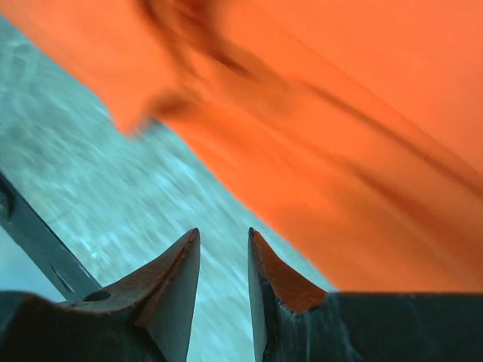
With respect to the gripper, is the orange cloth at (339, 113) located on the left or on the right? Right, as far as I can tell.
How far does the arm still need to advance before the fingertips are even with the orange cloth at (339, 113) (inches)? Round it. I'd say 2 in.
